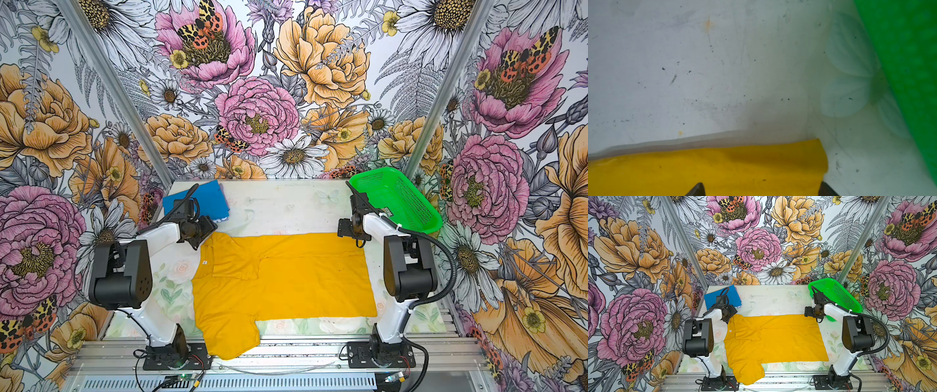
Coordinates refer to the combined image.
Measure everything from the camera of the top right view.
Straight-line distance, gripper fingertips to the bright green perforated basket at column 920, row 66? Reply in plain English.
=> Straight-line range from the fingertips to the bright green perforated basket at column 920, row 66: 117 mm.
